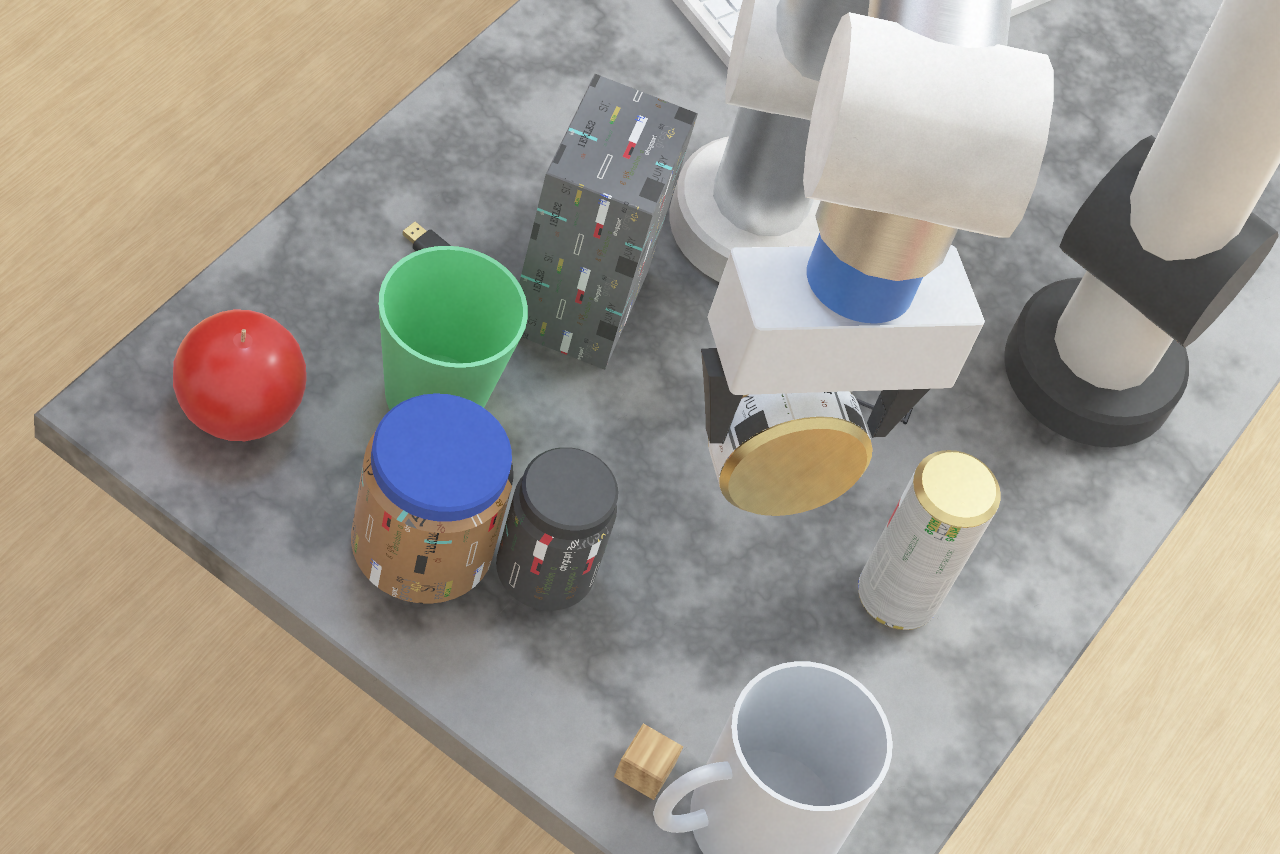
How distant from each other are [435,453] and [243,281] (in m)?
0.249

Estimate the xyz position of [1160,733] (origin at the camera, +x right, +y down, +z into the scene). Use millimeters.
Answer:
(508, 299, 2361)

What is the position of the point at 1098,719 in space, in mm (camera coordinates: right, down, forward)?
(447, 285, 2357)

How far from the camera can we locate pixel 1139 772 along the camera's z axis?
2333mm

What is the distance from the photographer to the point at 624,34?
1746mm

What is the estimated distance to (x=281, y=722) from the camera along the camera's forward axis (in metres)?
2.193

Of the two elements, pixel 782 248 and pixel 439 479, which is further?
pixel 439 479

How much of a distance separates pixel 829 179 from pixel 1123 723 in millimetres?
1380

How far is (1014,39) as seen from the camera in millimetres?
1818

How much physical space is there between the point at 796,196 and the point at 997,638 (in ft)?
1.041

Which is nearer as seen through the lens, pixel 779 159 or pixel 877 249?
pixel 877 249

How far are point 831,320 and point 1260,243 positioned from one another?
1.352ft

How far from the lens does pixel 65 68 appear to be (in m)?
2.560

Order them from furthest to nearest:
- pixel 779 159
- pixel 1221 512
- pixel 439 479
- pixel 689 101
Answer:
pixel 1221 512 > pixel 689 101 > pixel 779 159 > pixel 439 479

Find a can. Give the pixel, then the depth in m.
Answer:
(928, 539), 1.423 m

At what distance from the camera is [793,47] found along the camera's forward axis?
1.460 m

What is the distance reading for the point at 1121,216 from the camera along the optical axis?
1494 mm

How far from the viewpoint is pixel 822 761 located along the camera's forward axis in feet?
4.682
